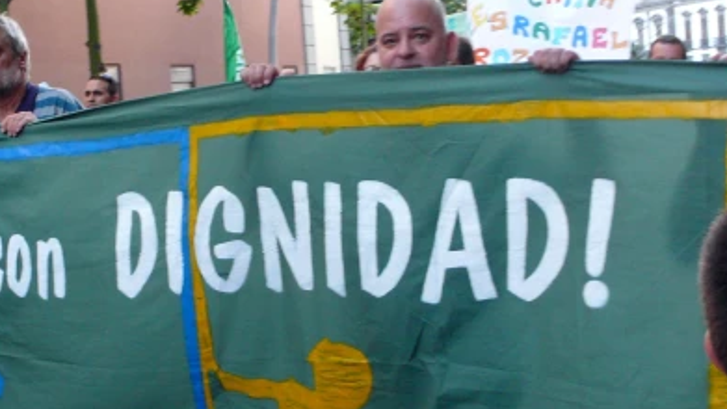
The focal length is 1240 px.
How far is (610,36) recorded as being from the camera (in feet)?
25.6

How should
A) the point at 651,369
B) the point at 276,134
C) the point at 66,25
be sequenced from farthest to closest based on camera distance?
the point at 66,25 → the point at 276,134 → the point at 651,369

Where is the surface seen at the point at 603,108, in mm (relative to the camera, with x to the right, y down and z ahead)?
(535, -214, 2884)

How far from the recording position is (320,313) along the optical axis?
10.6ft

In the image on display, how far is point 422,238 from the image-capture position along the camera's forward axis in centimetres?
309

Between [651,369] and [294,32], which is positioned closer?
[651,369]

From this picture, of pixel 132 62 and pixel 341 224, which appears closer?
pixel 341 224

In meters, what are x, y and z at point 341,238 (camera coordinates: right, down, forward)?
(-0.06, 0.09, 3.22)

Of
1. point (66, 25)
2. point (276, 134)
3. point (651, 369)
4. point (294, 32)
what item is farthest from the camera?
point (294, 32)

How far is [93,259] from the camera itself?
3.66m

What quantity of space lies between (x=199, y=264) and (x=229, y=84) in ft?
1.67

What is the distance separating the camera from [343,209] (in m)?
3.22

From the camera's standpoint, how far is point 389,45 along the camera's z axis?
4418 millimetres

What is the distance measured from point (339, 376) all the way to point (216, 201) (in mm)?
604

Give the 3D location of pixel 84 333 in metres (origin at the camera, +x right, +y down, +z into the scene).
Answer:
(-0.84, 0.39, 3.66)

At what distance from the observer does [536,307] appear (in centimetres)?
293

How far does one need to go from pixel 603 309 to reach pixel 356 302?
0.65 meters

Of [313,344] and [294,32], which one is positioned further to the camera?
[294,32]

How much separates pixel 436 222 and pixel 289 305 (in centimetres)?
49

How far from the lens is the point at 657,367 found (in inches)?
109

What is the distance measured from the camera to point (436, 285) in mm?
3057

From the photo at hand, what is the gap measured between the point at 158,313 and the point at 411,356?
0.82 m

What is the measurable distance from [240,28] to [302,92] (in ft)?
73.1
